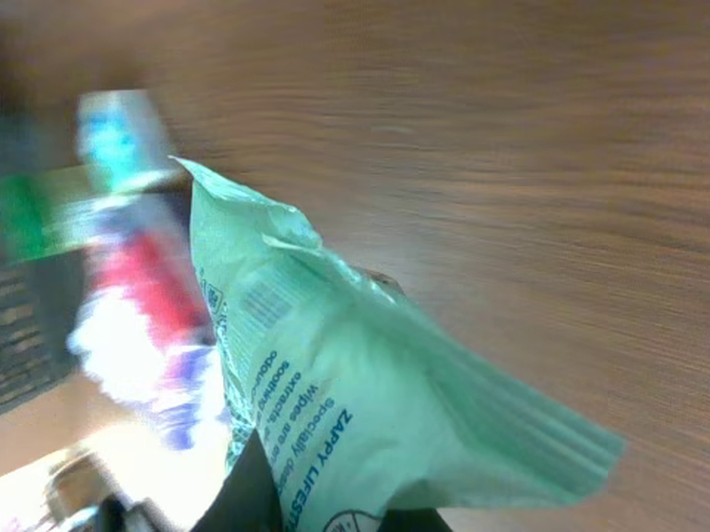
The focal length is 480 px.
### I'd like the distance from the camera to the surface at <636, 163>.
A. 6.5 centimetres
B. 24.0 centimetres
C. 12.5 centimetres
C

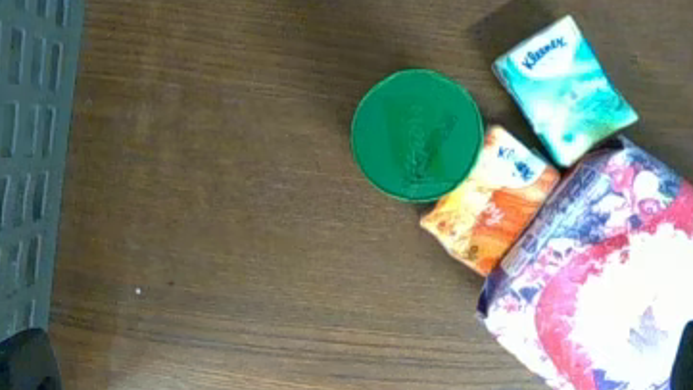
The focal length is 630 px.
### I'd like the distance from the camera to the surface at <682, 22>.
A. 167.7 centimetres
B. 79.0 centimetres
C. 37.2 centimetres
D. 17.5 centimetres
C

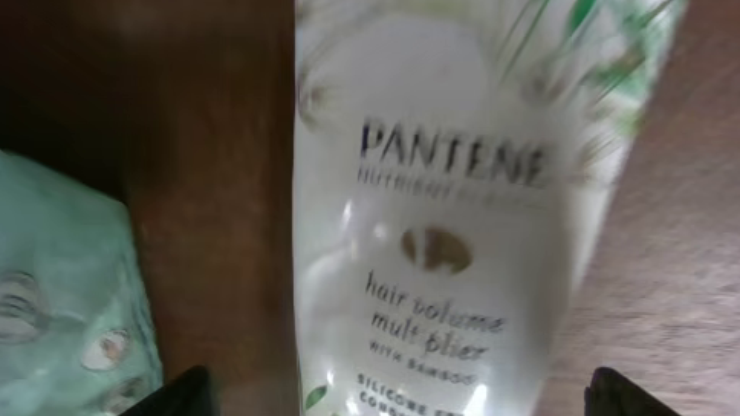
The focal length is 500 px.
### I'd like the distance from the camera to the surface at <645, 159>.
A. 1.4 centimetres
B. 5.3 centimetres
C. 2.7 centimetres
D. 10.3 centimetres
D

